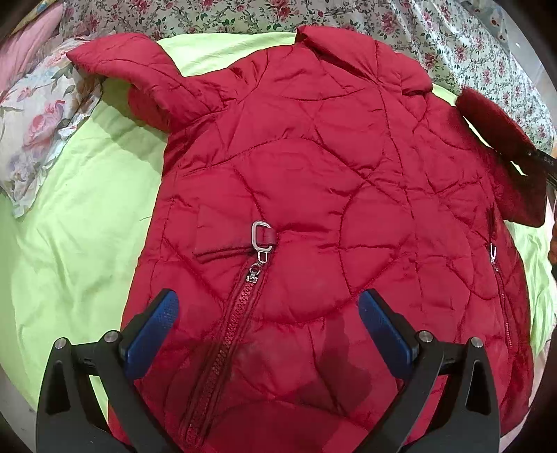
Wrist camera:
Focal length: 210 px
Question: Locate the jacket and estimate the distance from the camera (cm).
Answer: (313, 195), 16 cm

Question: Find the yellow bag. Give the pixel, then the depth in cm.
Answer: This image doesn't seem to have a yellow bag in it.

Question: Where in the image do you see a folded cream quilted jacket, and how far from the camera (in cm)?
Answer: I don't see any folded cream quilted jacket in this image.

